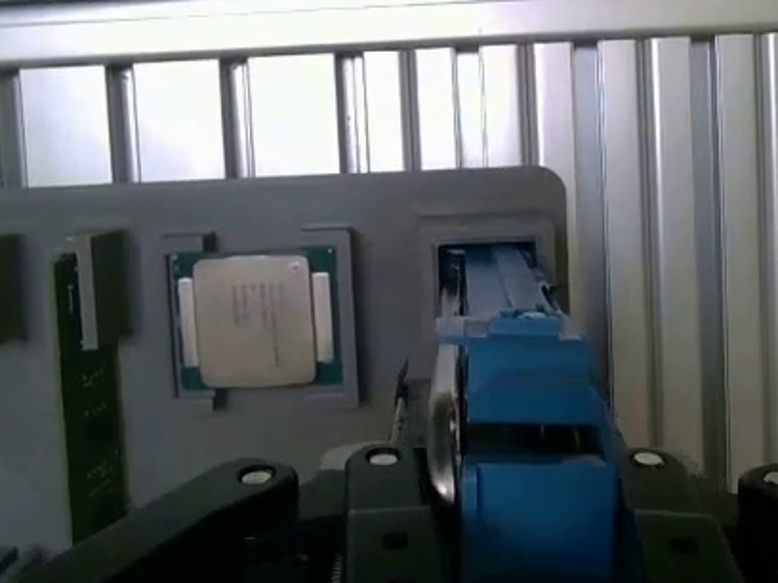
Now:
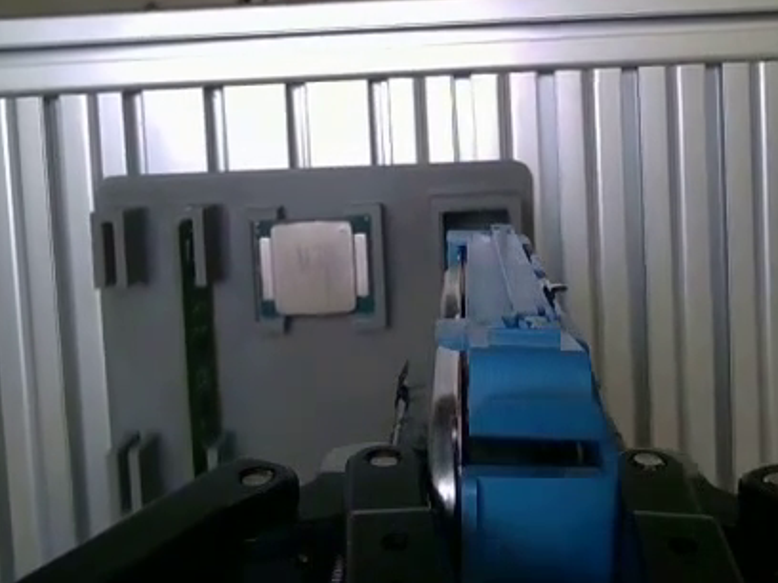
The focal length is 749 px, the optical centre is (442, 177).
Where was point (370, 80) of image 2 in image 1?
[339, 55]
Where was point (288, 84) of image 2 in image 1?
[225, 61]
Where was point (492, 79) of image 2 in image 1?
[510, 52]
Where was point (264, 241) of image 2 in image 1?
[184, 282]
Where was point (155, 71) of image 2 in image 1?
[39, 42]
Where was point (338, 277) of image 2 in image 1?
[290, 334]
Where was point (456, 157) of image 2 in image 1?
[459, 164]
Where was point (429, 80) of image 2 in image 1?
[422, 55]
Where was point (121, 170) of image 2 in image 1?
out of view
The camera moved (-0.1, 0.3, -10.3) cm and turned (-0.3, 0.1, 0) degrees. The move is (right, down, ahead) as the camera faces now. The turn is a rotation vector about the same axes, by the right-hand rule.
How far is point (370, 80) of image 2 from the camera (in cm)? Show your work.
In image 1: (339, 55)
Lens distortion: small
Corrected for the turn = (339, 55) rotated by (0.3, -0.1, 0) degrees = (338, 51)
Disparity in x = 338 - 370 = -32 px
Pixels from centre = 338 - 442 = -104 px
Depth = (focal length * move right - pixels from centre * move ahead) / disparity = (749 * (-0.1) - (-104) * (-10.3)) / (-32) = (-74.9 - 1071.2) / (-32) = -1146.1 / (-32) = 35.8 cm
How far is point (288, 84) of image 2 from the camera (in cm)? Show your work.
In image 1: (225, 61)
Lens distortion: small
Corrected for the turn = (225, 61) rotated by (0.3, -0.1, 0) degrees = (223, 57)
Disparity in x = 223 - 288 = -65 px
Pixels from centre = 223 - 442 = -219 px
Depth = (focal length * move right - pixels from centre * move ahead) / disparity = (749 * (-0.1) - (-219) * (-10.3)) / (-65) = (-74.9 - 2255.7) / (-65) = -2330.6 / (-65) = 35.9 cm
